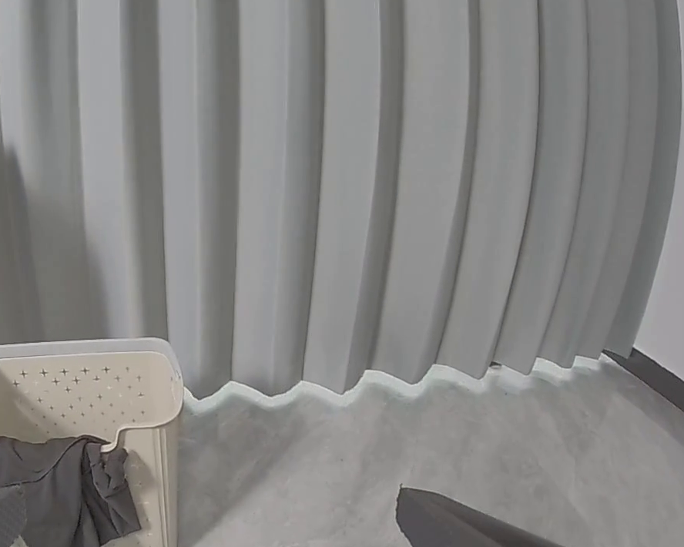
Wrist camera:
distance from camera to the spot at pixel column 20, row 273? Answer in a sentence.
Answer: In camera coordinates, the spot at pixel column 20, row 273 has a depth of 0.808 meters.
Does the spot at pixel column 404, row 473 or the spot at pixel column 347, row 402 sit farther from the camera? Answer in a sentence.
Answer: Of the spot at pixel column 404, row 473 and the spot at pixel column 347, row 402, the camera is farther from the spot at pixel column 347, row 402.
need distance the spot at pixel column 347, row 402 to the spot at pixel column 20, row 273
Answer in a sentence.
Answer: In the real scene, the spot at pixel column 347, row 402 and the spot at pixel column 20, row 273 are separated by 0.990 meters, point to point.
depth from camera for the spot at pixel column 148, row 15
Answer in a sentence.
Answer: The camera is separated from the spot at pixel column 148, row 15 by 0.744 meters.
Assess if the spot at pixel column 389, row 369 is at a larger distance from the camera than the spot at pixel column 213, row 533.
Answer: yes
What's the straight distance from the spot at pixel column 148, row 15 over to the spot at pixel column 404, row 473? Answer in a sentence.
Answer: The Euclidean distance from the spot at pixel column 148, row 15 to the spot at pixel column 404, row 473 measures 1.217 meters.
